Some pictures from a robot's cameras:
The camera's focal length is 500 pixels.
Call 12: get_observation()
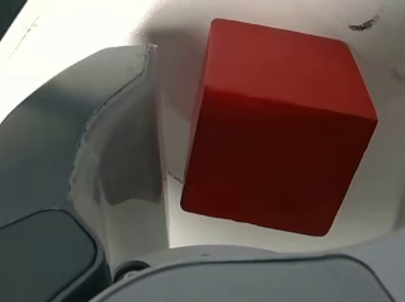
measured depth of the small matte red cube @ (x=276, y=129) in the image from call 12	12 cm
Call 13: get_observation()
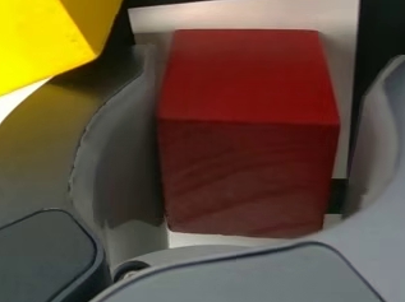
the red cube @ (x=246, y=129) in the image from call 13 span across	4 cm
